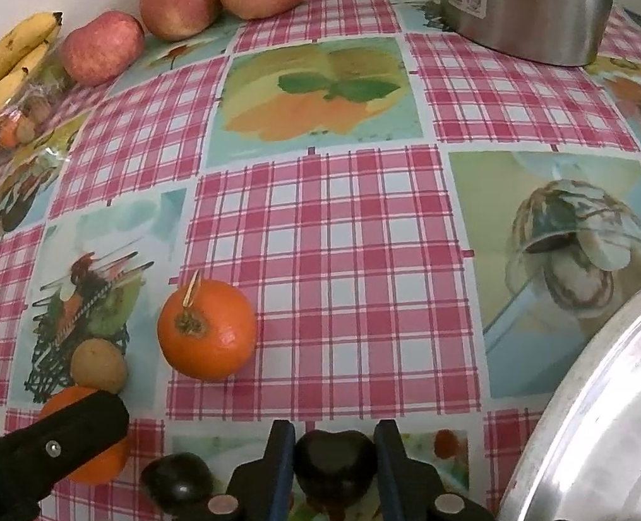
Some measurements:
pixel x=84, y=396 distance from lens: 11.9 centimetres
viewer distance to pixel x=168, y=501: 10.6 centimetres
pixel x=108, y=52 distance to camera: 27.2 centimetres
